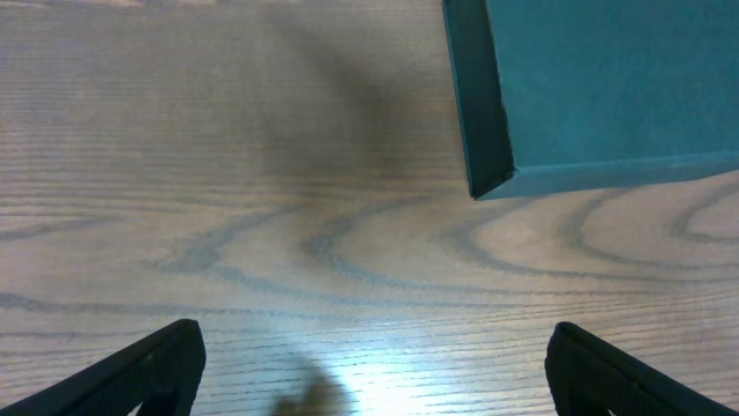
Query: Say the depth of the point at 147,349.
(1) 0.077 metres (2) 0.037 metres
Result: 1
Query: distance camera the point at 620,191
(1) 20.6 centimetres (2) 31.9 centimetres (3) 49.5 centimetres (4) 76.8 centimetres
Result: 2
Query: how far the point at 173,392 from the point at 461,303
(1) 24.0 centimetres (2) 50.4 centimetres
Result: 1
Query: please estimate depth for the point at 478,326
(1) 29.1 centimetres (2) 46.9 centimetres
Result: 1
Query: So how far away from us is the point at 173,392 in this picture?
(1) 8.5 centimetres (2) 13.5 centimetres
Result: 1
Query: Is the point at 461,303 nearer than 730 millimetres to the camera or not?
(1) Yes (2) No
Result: 1
